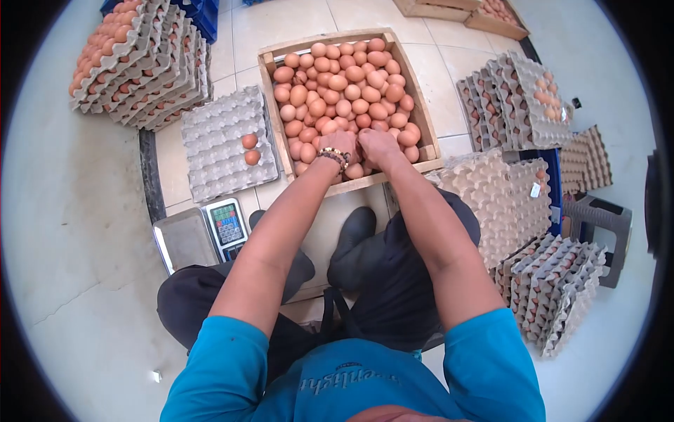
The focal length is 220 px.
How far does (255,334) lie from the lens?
0.566 ft

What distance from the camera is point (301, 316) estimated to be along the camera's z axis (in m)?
0.54

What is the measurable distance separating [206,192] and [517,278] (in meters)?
1.06

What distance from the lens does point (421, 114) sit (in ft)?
1.61

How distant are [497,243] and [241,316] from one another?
0.61 meters

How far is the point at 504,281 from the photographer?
559mm

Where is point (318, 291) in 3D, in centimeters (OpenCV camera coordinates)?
(-4.6, 28.1, 66.1)

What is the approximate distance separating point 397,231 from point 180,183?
0.74 metres

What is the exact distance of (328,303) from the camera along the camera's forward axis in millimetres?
500

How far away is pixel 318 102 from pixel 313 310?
565 millimetres

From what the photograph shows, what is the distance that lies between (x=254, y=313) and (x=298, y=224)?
0.14 m

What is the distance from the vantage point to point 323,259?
0.71m

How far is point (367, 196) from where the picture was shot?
0.68 meters

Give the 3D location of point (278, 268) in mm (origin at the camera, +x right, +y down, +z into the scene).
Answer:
(-65, 77, 250)

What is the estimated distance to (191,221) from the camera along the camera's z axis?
548 mm

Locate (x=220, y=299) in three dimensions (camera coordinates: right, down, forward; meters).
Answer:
(-0.118, 0.100, 0.191)

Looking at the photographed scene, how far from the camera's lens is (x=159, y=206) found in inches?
23.80
